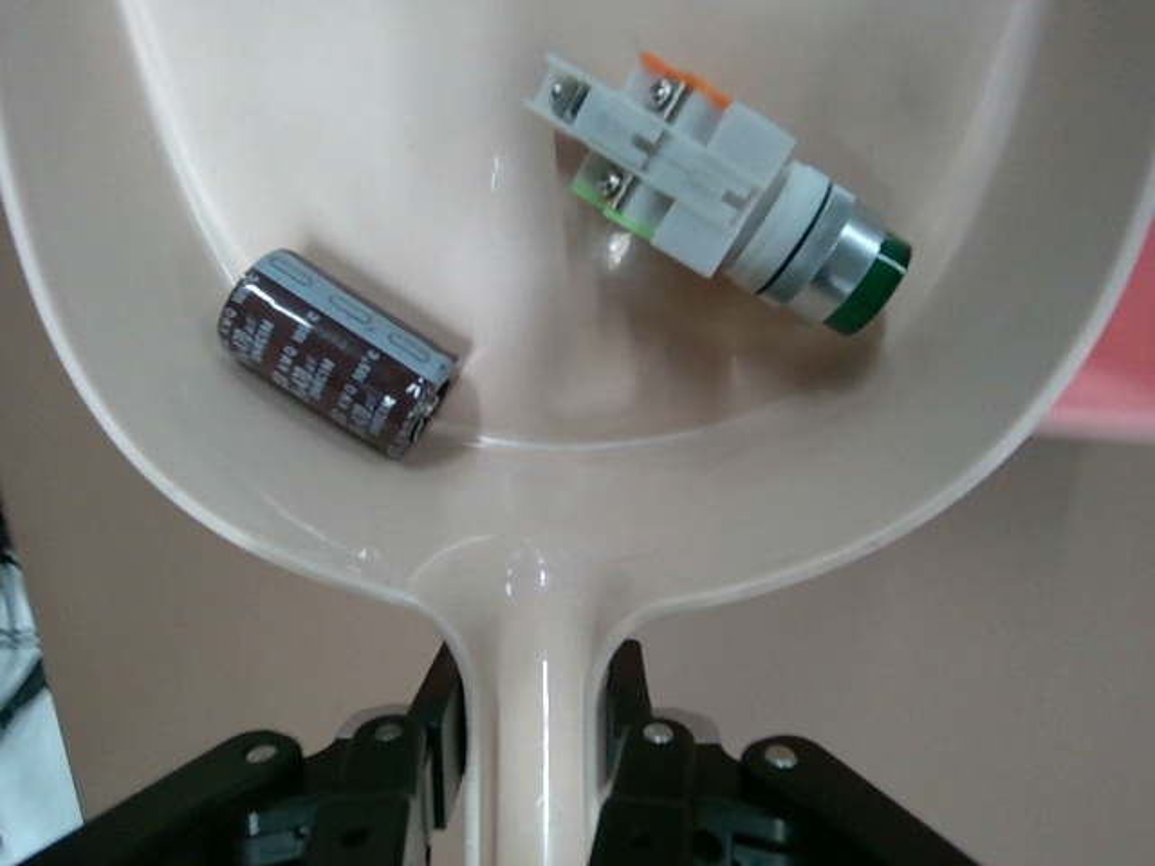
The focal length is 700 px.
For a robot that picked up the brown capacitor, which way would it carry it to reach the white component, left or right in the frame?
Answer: Right
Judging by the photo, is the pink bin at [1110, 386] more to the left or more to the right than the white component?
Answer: Right
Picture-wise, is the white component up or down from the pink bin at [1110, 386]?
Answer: Up
